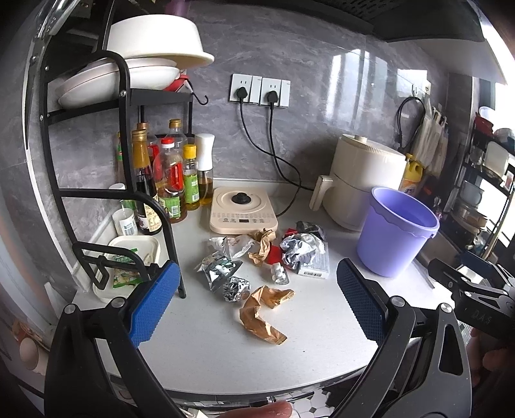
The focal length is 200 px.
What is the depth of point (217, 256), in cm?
35.5
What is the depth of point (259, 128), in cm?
57.5
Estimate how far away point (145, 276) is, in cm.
22.3
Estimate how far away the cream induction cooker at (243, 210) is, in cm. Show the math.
Real size ≈ 16.9 cm
Opposite edges: (211, 210), (273, 210)
Size in pixels = 273 - 211 = 62 px
Depth = focal length · real size / size in pixels = 200 · 16.9 / 62 = 54.5 cm
